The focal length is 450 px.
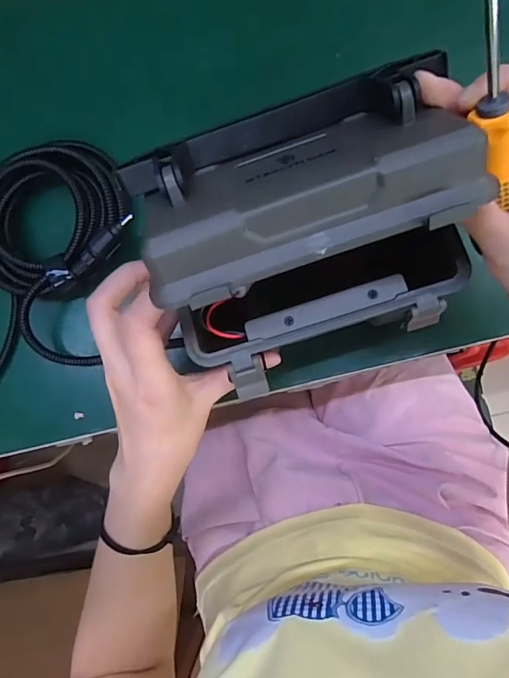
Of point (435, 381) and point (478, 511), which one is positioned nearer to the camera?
point (478, 511)

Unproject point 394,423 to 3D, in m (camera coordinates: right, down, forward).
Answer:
(0.144, 0.087, 0.458)

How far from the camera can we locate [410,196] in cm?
20.4

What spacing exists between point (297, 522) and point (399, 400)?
0.522ft

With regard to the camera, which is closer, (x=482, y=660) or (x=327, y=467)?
(x=482, y=660)

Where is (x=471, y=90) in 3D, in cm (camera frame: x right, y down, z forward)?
(10.1, -11.6, 21.2)

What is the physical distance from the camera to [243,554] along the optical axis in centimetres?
43.0

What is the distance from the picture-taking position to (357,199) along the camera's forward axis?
0.206m

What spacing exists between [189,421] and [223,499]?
0.757 ft

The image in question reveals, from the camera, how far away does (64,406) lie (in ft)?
1.477

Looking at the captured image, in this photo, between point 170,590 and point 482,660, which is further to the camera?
point 170,590

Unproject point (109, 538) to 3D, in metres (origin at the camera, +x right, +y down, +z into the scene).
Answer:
(-0.101, 0.140, 0.310)

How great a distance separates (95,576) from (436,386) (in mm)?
362

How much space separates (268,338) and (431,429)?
0.267 meters

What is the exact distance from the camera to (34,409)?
17.20 inches

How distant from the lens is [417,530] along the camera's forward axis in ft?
1.308

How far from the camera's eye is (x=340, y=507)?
15.96 inches

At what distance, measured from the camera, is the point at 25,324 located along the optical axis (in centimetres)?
35.1

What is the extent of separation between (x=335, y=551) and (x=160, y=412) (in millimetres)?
226

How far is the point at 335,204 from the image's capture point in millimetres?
206

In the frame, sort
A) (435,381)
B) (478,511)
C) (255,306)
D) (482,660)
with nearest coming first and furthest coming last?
1. (482,660)
2. (255,306)
3. (478,511)
4. (435,381)

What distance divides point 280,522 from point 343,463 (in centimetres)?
9.0

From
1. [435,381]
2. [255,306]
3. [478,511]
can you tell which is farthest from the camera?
[435,381]
